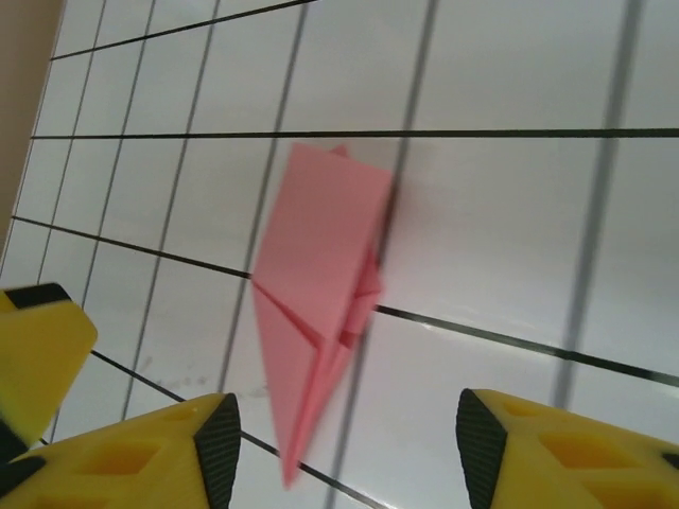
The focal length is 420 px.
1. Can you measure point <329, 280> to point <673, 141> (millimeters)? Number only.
170
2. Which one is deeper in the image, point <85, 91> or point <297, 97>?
point <85, 91>
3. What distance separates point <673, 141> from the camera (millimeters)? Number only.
172
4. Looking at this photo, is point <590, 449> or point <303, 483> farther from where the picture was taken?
point <303, 483>
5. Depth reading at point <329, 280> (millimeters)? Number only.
239
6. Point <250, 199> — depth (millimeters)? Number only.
297
